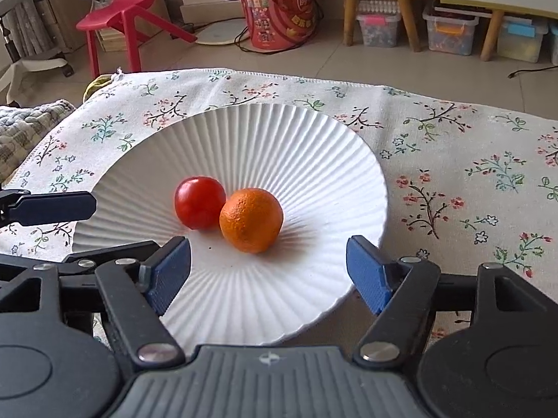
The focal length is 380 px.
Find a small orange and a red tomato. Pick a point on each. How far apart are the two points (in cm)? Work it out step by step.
Small orange: at (252, 217), depth ≈ 22.0 cm
Red tomato: at (199, 198), depth ≈ 25.2 cm
Offset across the image ≈ 3.8 cm
Depth offset = 25.2 - 22.0 = 3.2 cm
Straight-line distance = √(offset across the image² + depth offset²) = √(3.8² + 3.2²) = 5.0 cm
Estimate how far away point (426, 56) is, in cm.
104.6
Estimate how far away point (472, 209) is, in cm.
23.8
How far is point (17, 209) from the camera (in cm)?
17.7
